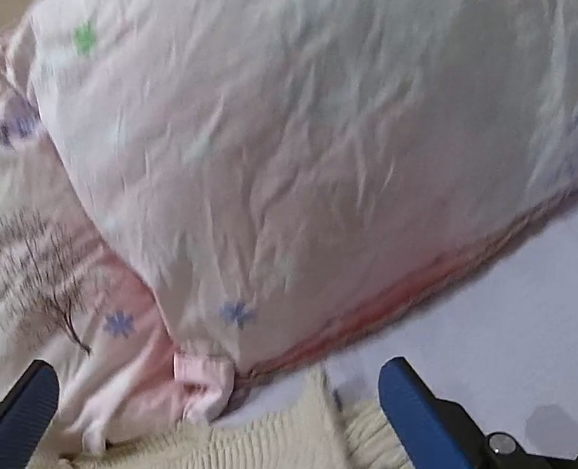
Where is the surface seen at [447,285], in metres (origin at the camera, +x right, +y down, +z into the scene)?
(0.096, 0.029, 0.219)

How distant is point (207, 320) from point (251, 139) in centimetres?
11.7

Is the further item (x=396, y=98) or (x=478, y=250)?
(x=478, y=250)

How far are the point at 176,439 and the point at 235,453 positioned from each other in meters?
0.070

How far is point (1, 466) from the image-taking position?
56 millimetres

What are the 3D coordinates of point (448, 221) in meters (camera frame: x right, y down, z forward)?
(0.085, -0.008, 0.194)

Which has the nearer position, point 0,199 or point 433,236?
point 433,236

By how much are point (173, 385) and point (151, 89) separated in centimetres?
22.1

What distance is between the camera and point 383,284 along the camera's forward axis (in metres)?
0.215

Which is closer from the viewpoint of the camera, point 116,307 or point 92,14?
point 92,14

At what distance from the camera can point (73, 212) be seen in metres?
0.268

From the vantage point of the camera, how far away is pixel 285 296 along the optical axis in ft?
0.699

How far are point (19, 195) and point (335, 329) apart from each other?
0.258 meters

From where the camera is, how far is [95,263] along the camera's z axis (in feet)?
0.891

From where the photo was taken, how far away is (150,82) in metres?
0.175

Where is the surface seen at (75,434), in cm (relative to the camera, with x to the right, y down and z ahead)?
(-18.7, 18.2, 27.9)

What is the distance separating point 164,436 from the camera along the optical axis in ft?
0.873

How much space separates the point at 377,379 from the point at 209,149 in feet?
0.503

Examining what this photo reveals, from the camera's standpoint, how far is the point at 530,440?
0.422 feet

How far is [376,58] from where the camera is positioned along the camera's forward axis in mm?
152

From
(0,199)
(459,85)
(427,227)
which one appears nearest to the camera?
(459,85)

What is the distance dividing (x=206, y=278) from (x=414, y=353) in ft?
0.411

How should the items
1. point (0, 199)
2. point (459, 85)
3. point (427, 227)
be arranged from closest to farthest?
1. point (459, 85)
2. point (427, 227)
3. point (0, 199)
